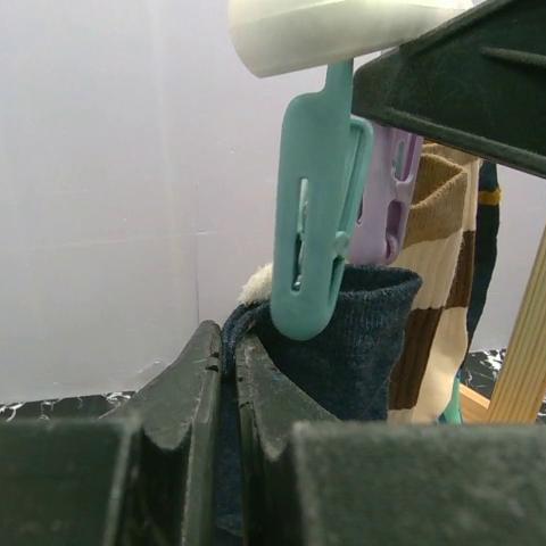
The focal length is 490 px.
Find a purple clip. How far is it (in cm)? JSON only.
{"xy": [394, 170], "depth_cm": 14.2}
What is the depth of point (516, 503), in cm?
3.0
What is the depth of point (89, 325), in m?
0.677
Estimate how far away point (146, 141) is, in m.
0.590
